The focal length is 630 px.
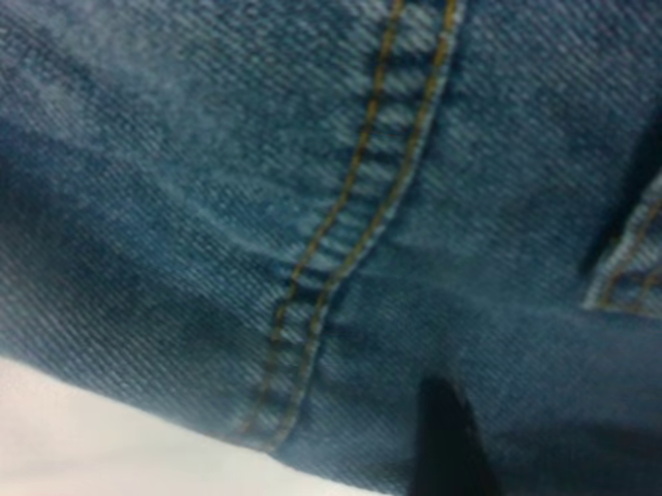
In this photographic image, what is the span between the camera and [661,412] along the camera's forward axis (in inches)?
4.70

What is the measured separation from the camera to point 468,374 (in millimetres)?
120

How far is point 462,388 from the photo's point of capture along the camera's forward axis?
0.119 metres

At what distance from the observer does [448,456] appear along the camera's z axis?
94mm

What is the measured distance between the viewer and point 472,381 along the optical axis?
119 mm

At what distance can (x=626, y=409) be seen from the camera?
0.399 ft
